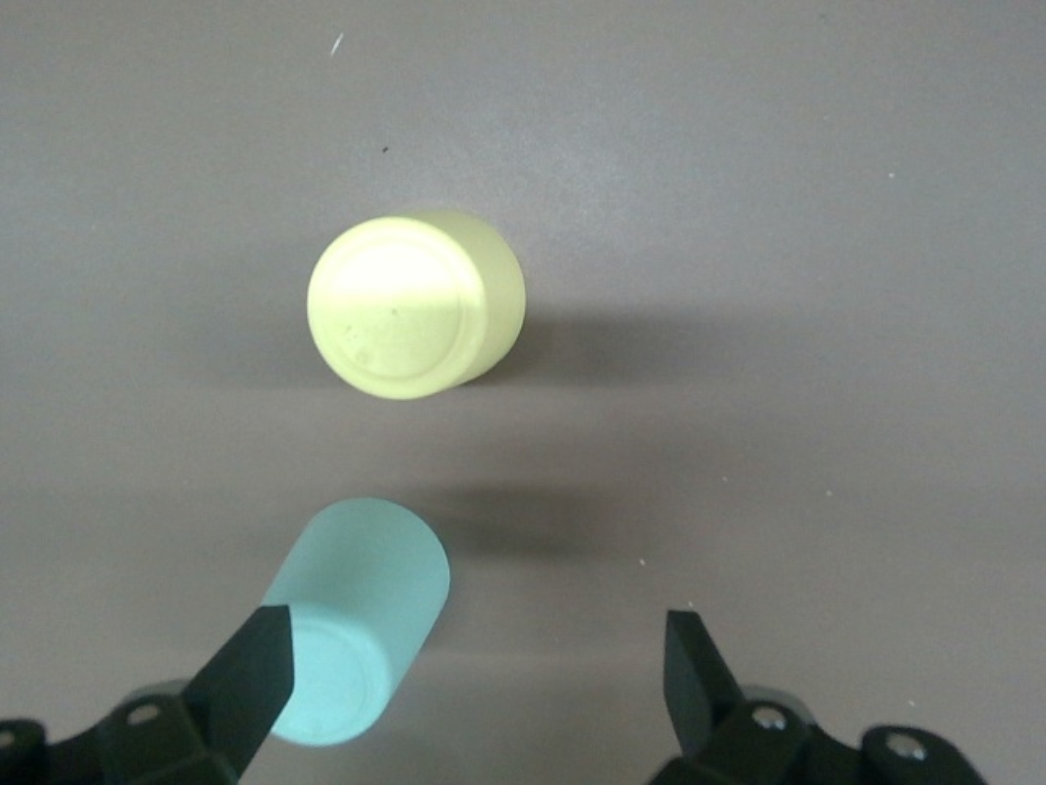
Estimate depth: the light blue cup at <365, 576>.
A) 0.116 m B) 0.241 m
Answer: B
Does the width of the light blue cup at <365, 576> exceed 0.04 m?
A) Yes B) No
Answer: A
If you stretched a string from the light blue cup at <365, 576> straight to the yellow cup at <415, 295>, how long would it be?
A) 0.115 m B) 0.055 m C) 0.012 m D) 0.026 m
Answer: A
